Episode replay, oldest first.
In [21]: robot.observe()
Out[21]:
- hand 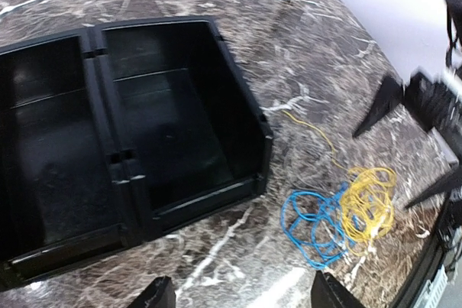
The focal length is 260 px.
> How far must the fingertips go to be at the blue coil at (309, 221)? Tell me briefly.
I'd put it at 21.5 cm.
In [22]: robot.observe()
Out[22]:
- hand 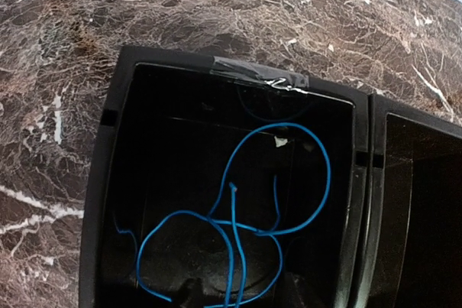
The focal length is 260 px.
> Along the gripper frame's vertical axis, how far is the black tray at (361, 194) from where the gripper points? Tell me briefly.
I'd say 2.4 cm up.
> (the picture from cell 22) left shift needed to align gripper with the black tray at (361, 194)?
No
